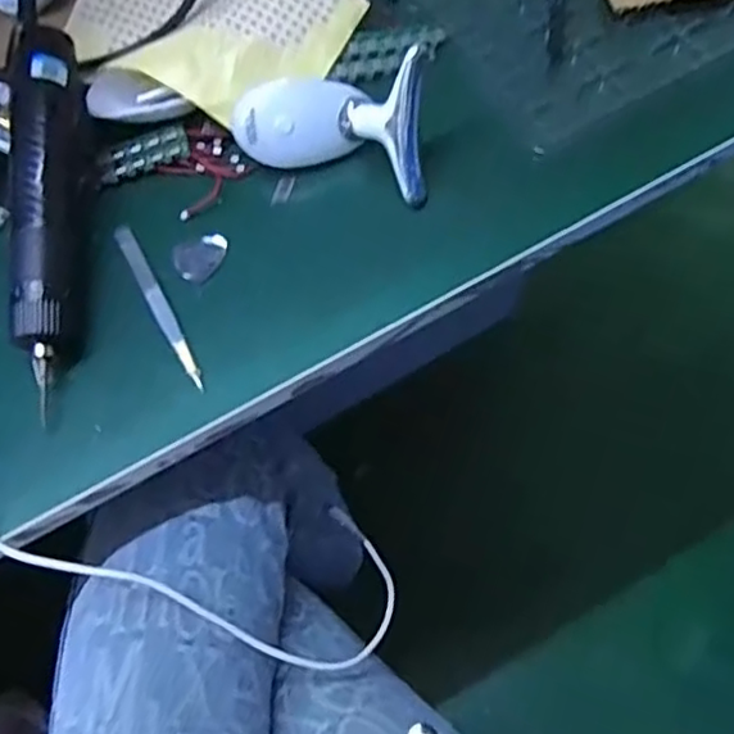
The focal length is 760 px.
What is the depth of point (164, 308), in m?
0.431
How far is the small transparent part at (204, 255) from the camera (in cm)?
45.0
